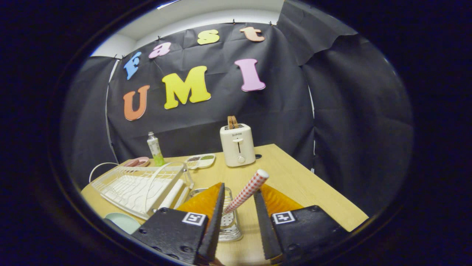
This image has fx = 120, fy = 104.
### If the robot turned its wrist camera as little as possible so that the green bottle at 153,141 ended up dead centre, would it turn right or left?
left

### A mislabeled point sits on the white toaster although it was supposed to mark the green bottle at 153,141. Is the mistake an offset to the right or left?
right

